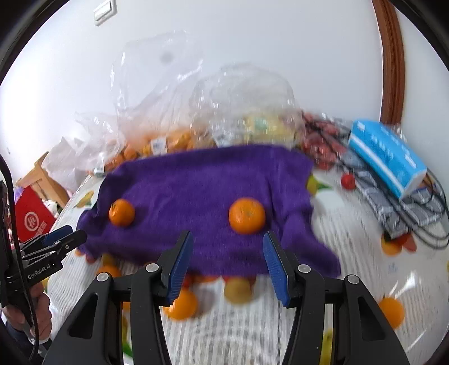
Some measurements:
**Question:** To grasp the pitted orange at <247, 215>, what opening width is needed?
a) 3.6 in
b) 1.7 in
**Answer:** b

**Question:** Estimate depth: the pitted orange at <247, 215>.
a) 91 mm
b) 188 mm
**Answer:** b

